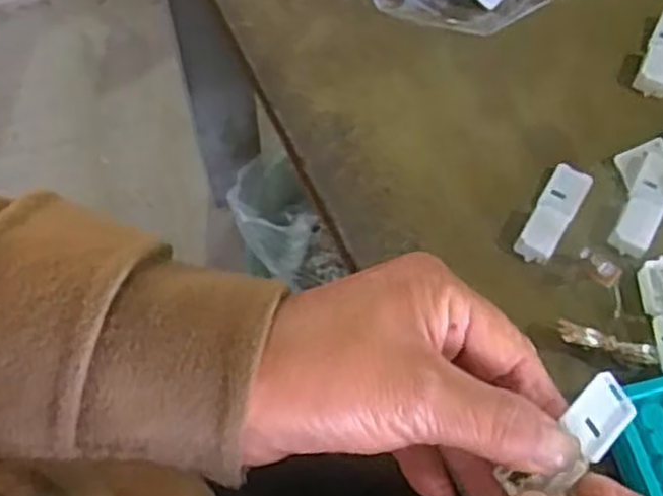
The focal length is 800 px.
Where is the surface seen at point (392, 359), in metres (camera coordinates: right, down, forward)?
(0.019, 0.035, 0.248)

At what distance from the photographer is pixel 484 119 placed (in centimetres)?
41.8

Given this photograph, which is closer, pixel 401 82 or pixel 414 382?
pixel 414 382

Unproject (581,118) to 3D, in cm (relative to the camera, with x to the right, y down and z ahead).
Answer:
(13.2, -6.8, 42.1)

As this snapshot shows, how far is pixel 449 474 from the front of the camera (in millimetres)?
286

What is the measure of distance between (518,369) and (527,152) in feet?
0.553

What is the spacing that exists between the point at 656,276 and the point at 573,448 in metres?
0.148

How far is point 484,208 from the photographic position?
0.397 metres

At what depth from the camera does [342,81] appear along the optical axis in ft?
1.394

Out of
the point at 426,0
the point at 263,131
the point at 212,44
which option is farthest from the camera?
the point at 263,131

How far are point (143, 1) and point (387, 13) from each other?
0.966 m

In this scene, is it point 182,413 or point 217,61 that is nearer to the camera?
point 182,413

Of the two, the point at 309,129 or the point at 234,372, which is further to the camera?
the point at 309,129

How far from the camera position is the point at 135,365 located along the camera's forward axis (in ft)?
0.795

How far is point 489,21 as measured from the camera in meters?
0.446

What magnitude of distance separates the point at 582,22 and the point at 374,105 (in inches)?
5.09

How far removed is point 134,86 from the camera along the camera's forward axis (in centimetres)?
126.1

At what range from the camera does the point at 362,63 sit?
429 mm

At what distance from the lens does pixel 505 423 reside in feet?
0.820

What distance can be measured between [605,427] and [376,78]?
224mm

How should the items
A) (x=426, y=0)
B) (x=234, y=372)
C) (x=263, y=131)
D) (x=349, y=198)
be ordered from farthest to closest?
(x=263, y=131)
(x=426, y=0)
(x=349, y=198)
(x=234, y=372)

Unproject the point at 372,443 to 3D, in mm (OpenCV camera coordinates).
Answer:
(13, 61, 249)

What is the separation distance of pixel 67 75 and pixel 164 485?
96.1 centimetres
